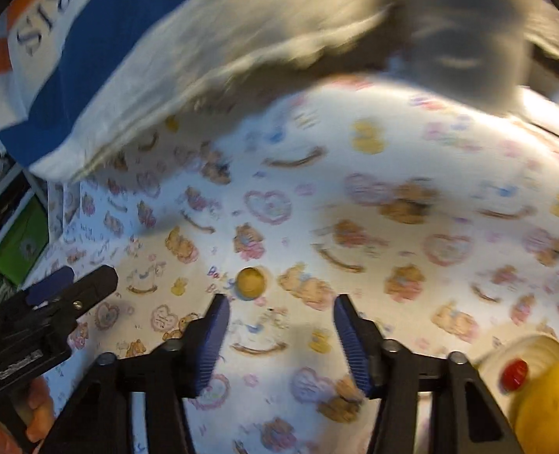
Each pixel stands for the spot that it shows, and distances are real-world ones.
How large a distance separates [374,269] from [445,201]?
7.7cm

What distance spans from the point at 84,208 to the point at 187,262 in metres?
0.21

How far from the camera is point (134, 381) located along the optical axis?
0.197ft

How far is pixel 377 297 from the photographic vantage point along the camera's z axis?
0.17 metres

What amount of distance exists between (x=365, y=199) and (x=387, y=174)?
0.02 metres

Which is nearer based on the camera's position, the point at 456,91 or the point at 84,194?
the point at 456,91

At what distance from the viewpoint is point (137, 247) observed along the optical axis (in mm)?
239

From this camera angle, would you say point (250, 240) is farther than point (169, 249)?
No

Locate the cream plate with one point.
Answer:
[533, 346]

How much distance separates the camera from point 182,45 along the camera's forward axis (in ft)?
0.24

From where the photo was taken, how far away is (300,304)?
0.579 feet

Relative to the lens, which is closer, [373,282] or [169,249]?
[373,282]

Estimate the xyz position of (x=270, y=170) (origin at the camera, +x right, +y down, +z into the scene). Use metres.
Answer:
(-0.005, -0.035, 0.146)

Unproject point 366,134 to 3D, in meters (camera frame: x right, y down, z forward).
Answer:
(0.042, -0.045, 0.104)

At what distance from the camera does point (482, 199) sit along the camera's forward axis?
94 mm

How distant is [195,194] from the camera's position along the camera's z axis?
19.3 cm

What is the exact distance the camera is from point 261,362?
0.15m

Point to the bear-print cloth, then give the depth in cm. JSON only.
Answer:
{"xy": [397, 161], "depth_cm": 10.6}

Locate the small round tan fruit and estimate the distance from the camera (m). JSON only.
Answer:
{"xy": [250, 283], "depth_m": 0.174}

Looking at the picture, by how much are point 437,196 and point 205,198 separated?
169 millimetres
